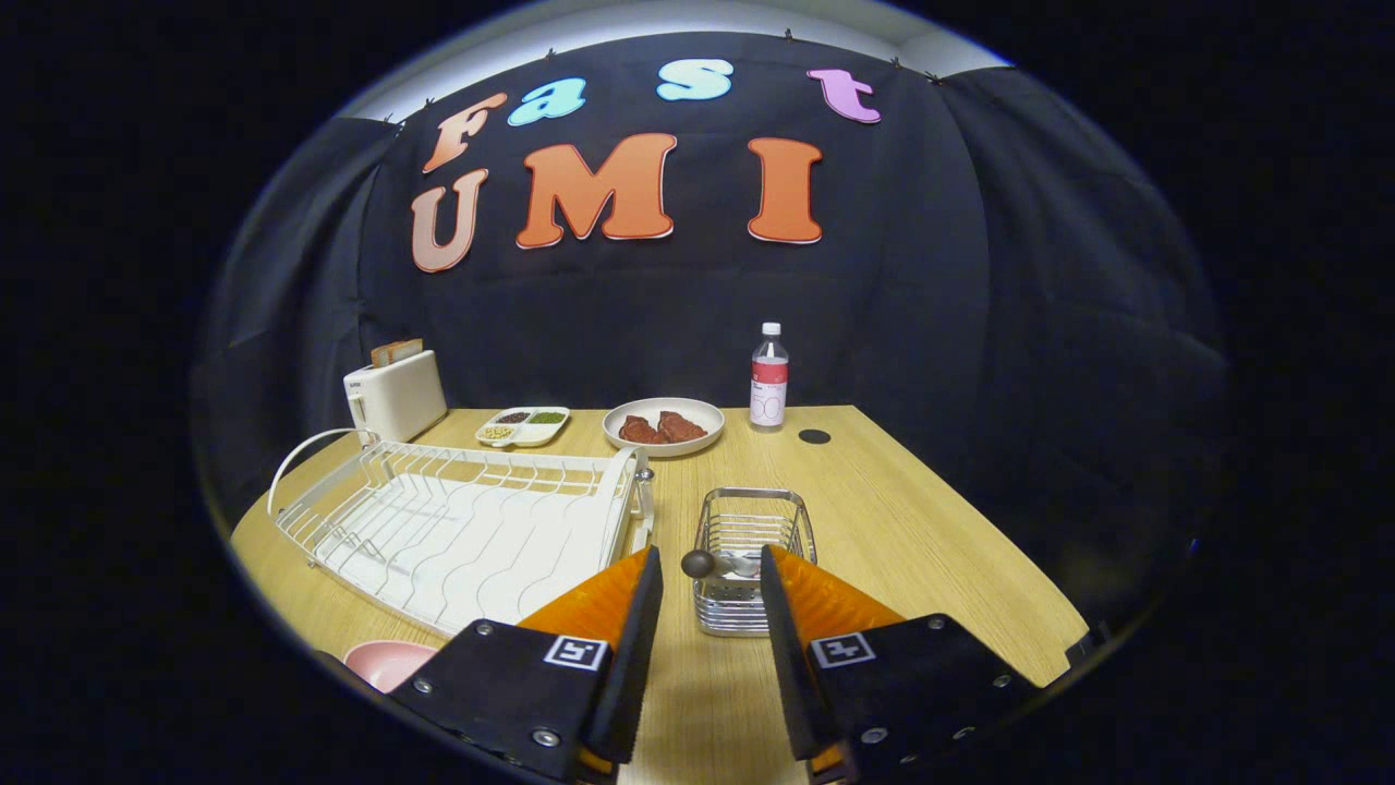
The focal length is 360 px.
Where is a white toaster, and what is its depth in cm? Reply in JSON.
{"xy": [414, 396], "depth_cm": 47.5}
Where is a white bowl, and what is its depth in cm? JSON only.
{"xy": [704, 415], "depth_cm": 59.0}
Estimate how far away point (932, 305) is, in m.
0.66
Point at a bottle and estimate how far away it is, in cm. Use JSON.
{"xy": [772, 358], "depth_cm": 53.5}
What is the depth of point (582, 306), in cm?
65.6
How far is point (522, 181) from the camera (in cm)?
54.5
